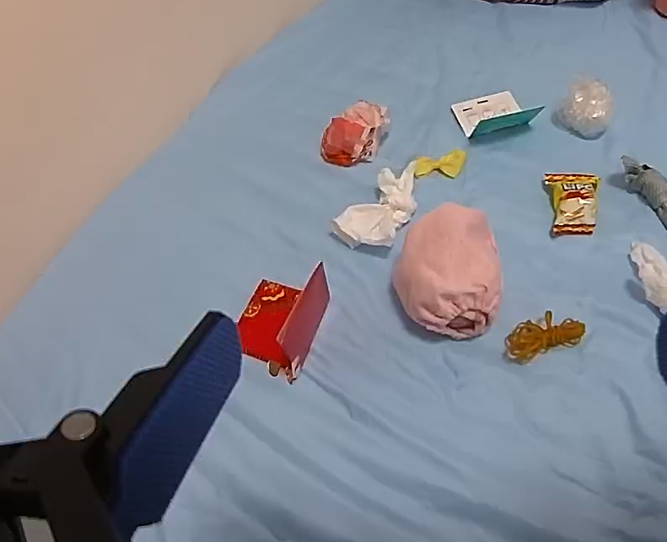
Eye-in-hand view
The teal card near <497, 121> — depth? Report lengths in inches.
about 23.6 inches

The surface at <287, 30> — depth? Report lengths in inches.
about 34.6 inches

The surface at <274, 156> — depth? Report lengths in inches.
about 27.0 inches

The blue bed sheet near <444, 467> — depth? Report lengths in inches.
about 16.4 inches

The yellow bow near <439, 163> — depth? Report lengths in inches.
about 23.8 inches

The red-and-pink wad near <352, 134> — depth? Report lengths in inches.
about 24.5 inches

